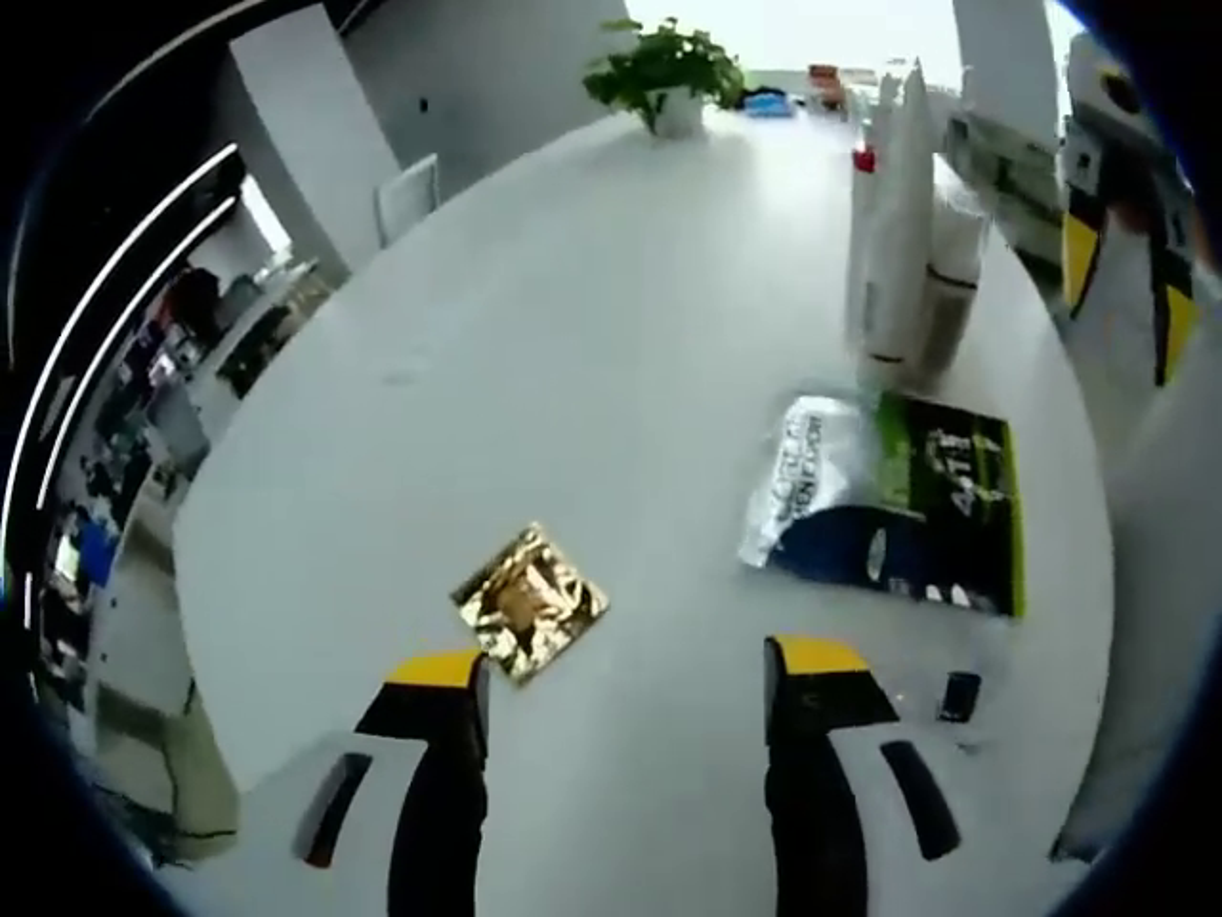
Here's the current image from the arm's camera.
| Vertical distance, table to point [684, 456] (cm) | 0.0 |
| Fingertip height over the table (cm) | 5.3 |
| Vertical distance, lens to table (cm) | 17.9 |
